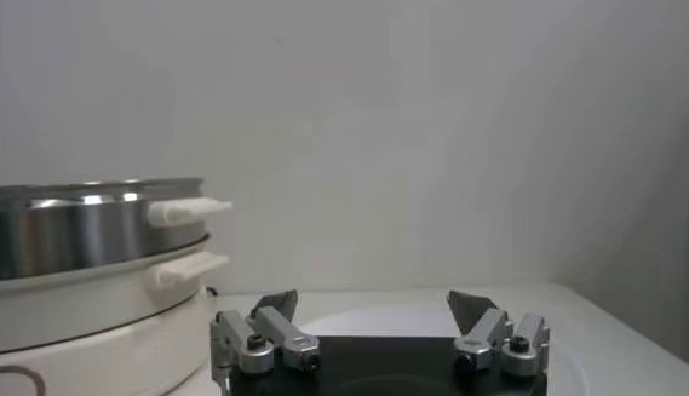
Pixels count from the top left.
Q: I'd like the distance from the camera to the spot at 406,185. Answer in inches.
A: 28.1 in or so.
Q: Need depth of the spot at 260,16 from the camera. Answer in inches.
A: About 28.0 in from the camera.
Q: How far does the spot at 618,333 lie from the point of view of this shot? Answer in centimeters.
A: It's roughly 47.3 cm from the lens.
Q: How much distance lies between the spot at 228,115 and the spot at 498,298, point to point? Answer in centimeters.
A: I'd say 57.0 cm.
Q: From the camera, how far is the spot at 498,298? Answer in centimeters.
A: Looks like 64.0 cm.
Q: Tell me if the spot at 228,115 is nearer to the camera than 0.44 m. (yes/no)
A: no
